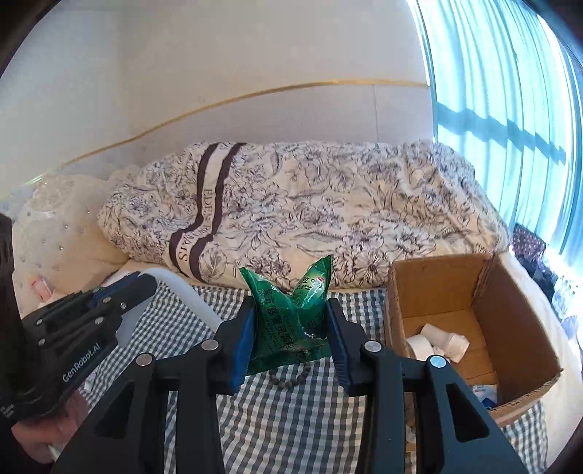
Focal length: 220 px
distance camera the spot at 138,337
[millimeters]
approx. 449 mm
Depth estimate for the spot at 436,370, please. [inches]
approx. 2.3 in
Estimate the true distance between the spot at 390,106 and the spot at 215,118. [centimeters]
approx. 100.1 cm
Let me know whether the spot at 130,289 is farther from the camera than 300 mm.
no
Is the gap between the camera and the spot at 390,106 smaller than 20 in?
no
